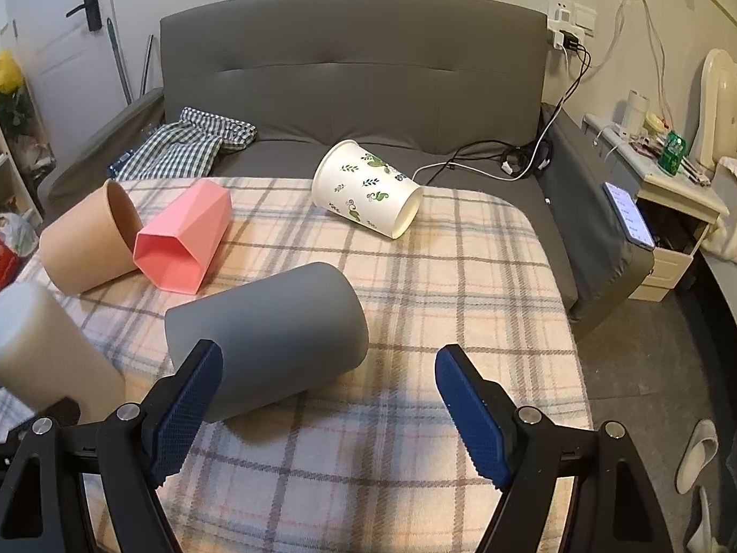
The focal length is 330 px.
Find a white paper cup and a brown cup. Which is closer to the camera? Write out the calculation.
White paper cup: at (355, 186), depth ≈ 26.9 cm
Brown cup: at (87, 248), depth ≈ 21.8 cm
Depths: 21.8 < 26.9
Answer: brown cup
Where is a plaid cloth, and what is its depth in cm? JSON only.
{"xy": [346, 486], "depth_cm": 15.0}
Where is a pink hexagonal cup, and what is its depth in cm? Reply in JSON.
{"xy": [173, 251], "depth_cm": 27.2}
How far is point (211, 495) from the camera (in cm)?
14.4
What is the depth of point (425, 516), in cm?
13.3
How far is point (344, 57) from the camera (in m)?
0.74
